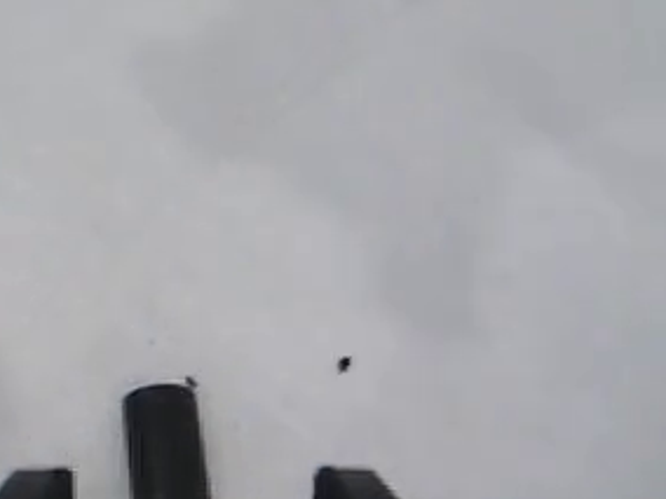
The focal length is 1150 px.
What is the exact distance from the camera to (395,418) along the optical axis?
0.29 m

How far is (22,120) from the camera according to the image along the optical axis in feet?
0.97

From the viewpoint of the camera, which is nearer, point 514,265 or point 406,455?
point 406,455

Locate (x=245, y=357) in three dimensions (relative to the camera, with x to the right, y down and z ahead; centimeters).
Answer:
(-2.2, 2.7, 28.7)

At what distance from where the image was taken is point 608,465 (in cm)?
31.3

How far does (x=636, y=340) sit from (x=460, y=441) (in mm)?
68

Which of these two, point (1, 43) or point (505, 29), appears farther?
point (505, 29)

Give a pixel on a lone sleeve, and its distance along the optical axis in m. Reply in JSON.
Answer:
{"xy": [165, 467], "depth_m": 0.250}

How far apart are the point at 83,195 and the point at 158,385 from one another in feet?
0.20

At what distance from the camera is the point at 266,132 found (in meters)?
0.32

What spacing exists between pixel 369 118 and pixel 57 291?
112 mm

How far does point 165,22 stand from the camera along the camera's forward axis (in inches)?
12.98

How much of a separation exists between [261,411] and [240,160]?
2.87 inches

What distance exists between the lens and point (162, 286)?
0.29 metres

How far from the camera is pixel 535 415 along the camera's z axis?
31.2cm

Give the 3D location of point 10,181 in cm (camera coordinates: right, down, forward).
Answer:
(-8.1, -1.7, 28.5)

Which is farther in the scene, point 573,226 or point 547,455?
point 573,226

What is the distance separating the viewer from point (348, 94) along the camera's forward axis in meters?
0.34
